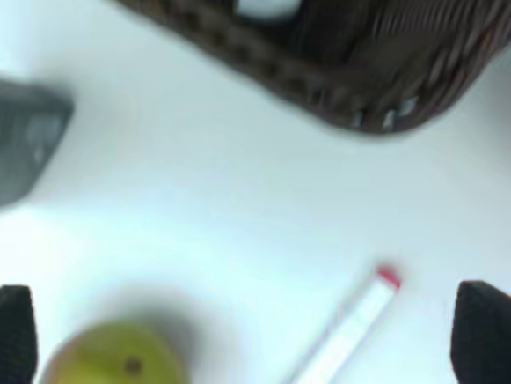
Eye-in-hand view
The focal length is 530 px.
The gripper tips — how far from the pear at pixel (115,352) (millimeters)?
I estimate 141 millimeters.
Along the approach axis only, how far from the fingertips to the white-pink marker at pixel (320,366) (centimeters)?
Estimated 11.3 centimeters.
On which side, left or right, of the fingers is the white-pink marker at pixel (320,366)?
Right, I think.
